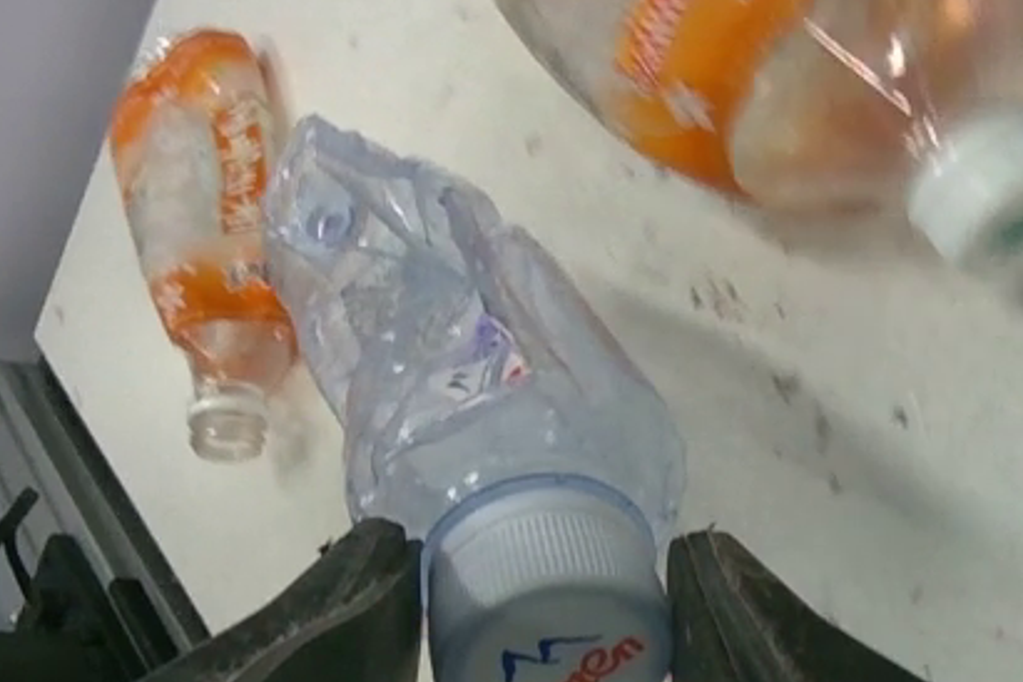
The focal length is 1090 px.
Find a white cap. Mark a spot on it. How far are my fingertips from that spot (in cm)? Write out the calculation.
Where the fingertips would meet: pixel (545, 547), depth ≈ 14.9 cm
White cap: pixel (548, 608), depth ≈ 12.4 cm
Ahead = object depth - fingertip depth = 12.4 - 14.9 = -2.5 cm
Right of the fingertips ≈ 0.1 cm
Down from the fingertips ≈ 0.4 cm
Total distance = √(ahead² + right² + down²) = √((-2.5)² + 0.1² + 0.4²) = 2.5 cm
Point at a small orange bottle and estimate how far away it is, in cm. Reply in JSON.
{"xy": [190, 140], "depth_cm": 46.5}
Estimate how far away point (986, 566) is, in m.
0.233
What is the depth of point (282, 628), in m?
0.102
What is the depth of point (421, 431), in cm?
15.4
